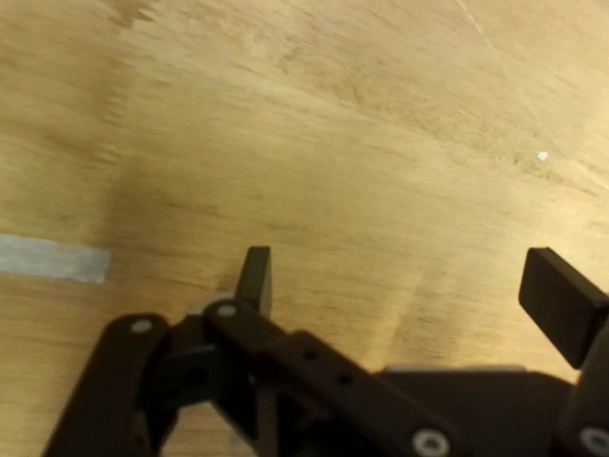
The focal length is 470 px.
Looking at the point at (460, 268) and the point at (96, 311), the one further back is the point at (460, 268).
Seen from the camera, the point at (41, 323) lies at a depth of 165 mm.
Relative to the camera, the point at (204, 365) sits at a depth of 114 mm.
From where the picture was taken, the point at (162, 245) is about 171 mm away.
The segment joining the point at (460, 268) and the point at (41, 323) has a length of 170 mm.
The distance between the lens and the point at (556, 257) is 146 mm.
